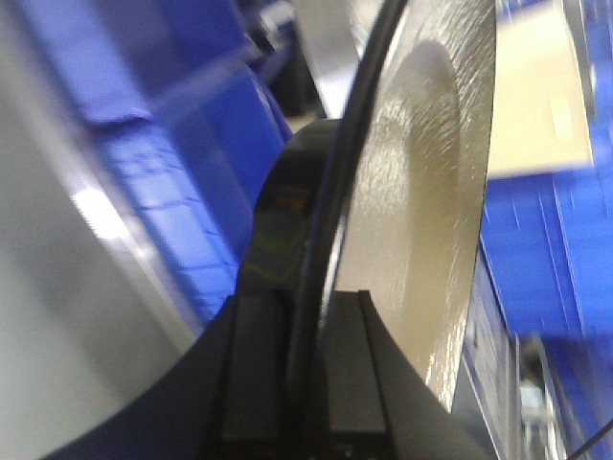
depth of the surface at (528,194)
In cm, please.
114
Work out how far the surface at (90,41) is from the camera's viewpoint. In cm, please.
69
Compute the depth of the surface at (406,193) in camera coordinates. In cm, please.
21
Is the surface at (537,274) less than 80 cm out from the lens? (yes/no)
no
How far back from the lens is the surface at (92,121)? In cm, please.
75
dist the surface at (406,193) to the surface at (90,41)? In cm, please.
64
